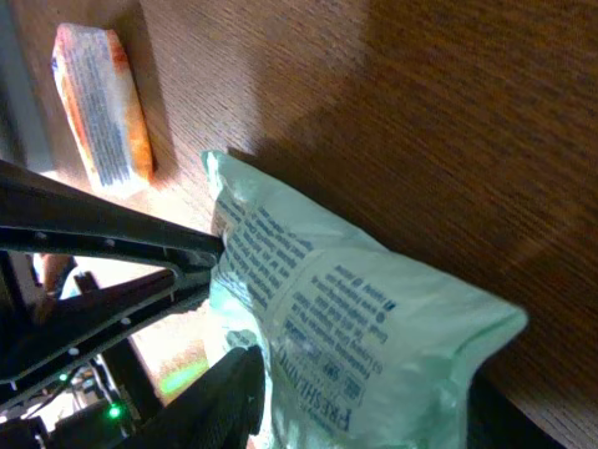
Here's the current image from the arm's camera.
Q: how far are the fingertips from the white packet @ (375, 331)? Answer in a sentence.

Distance from the claw tips to the white packet @ (375, 331) is estimated at 0.9 inches.

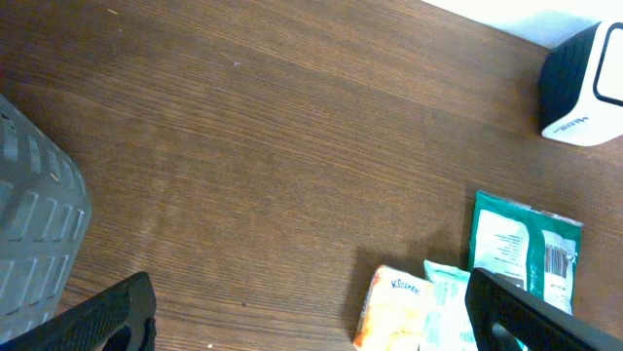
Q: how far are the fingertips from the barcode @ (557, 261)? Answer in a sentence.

Distance from the claw tips to the barcode @ (557, 261) is estimated at 14.6 inches.

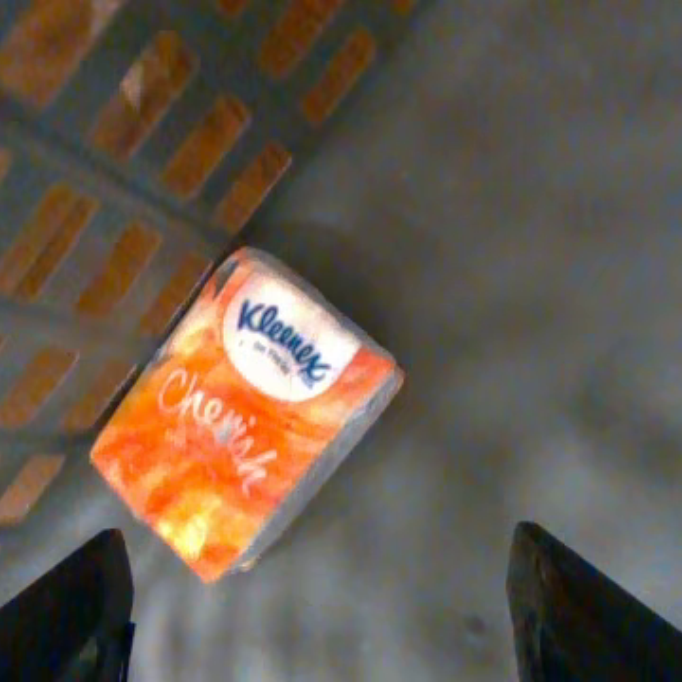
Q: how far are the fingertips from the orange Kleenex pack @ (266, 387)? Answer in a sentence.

Distance from the claw tips to the orange Kleenex pack @ (266, 387) is estimated at 2.8 inches.

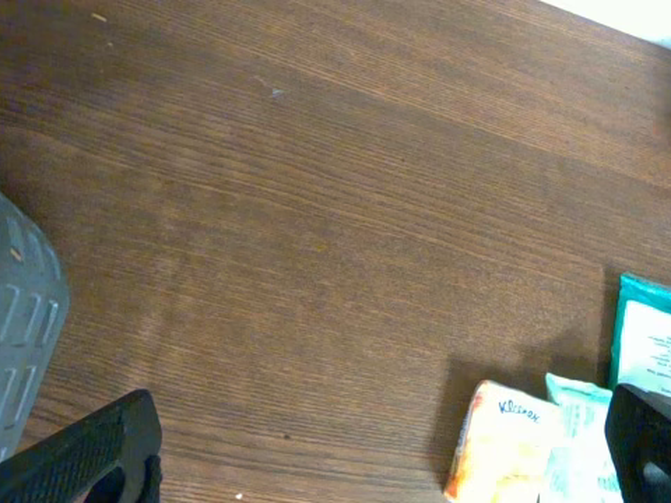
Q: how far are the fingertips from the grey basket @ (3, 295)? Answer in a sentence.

Distance from the claw tips to the grey basket @ (3, 295) is estimated at 7.2 inches.

